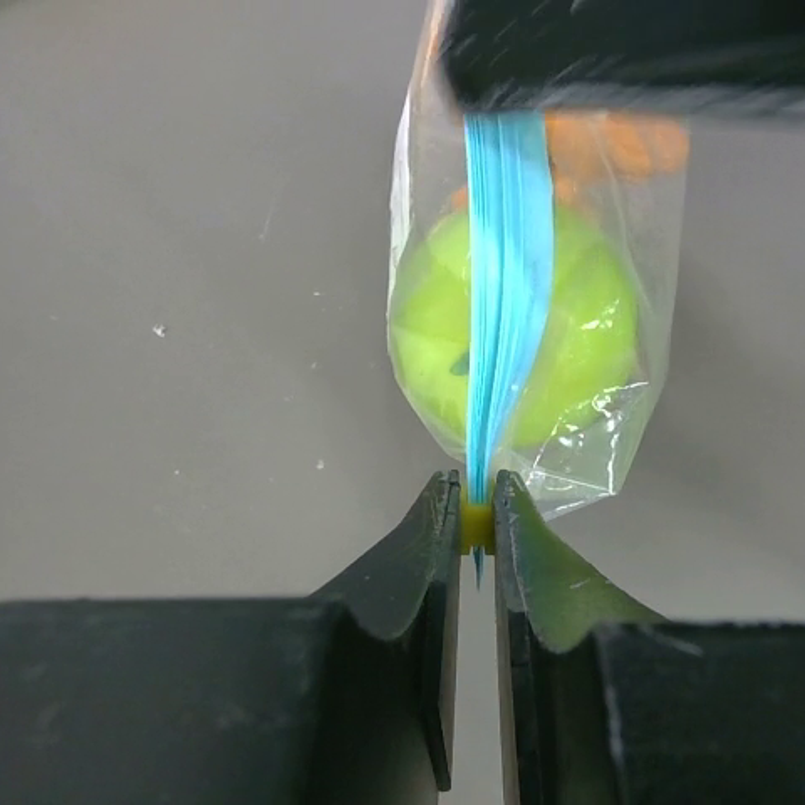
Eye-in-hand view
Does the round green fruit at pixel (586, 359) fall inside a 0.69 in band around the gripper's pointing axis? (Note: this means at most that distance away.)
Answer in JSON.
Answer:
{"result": false}
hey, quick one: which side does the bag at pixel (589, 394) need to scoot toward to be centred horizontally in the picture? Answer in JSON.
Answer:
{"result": "left"}
